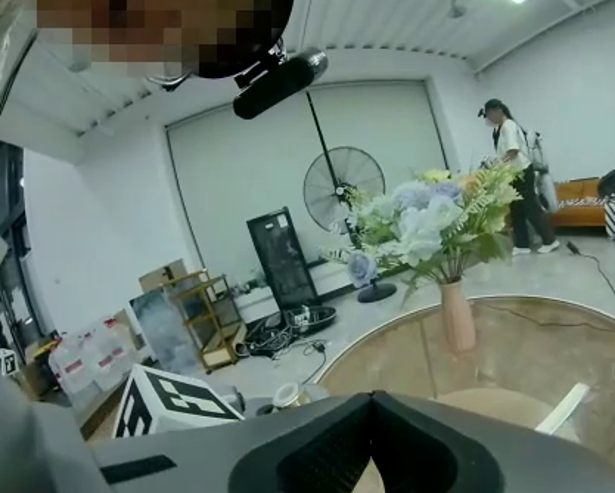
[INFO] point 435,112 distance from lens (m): 2.63
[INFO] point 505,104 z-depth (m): 2.20
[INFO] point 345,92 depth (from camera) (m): 2.59
